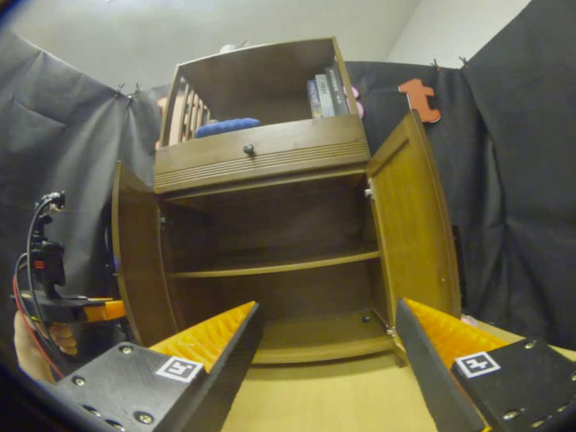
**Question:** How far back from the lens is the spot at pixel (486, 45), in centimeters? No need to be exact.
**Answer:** 75cm or so.

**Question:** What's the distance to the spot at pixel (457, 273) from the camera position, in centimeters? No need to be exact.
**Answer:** About 26cm from the camera.

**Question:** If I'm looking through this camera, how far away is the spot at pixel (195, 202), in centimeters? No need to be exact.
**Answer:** Somewhere near 69cm.

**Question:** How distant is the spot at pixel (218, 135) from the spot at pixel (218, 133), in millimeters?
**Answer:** It's about 35mm.

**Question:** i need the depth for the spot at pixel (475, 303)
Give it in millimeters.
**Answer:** It's about 832mm away.

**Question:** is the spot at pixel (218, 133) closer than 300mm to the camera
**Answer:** Nope.

